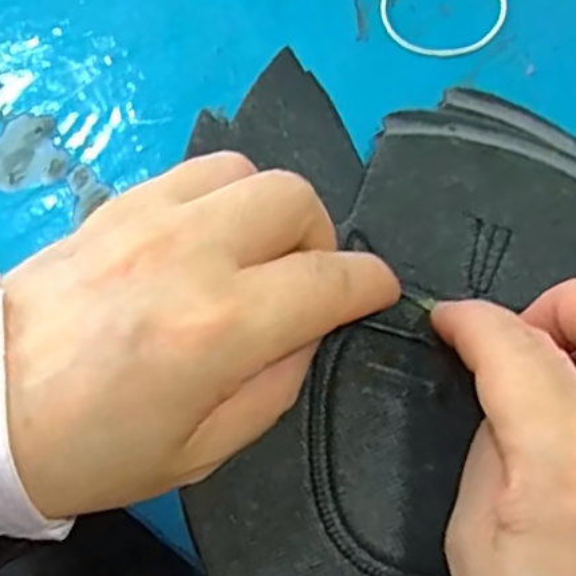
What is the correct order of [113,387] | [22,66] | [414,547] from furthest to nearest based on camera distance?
[22,66] → [414,547] → [113,387]

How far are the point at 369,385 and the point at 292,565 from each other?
0.057 metres

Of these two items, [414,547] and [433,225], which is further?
[433,225]

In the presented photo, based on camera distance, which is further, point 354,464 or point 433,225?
point 433,225

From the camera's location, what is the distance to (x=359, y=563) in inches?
8.83

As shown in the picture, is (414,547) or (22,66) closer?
(414,547)

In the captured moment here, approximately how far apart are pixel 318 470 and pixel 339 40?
0.202 meters

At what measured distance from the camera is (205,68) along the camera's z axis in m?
0.342

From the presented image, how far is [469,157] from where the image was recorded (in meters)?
0.265

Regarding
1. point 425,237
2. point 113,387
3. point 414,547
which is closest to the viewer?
point 113,387

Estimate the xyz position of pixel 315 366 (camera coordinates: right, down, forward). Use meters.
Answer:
(0.008, 0.024, 0.240)

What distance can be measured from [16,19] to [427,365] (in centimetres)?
24.2

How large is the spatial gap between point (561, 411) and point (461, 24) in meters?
0.222

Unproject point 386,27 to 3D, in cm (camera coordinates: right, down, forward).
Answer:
(4.4, -11.6, 35.2)

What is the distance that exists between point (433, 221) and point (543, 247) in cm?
3.6

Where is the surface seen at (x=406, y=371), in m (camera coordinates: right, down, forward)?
(0.036, 0.025, 0.241)

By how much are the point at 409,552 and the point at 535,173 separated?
129mm

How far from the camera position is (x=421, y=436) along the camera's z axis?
234 millimetres

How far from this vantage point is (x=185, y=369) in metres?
0.182

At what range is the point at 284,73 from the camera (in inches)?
10.86

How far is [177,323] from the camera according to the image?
0.181m

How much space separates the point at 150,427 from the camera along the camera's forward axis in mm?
185

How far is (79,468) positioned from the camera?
18.6 cm
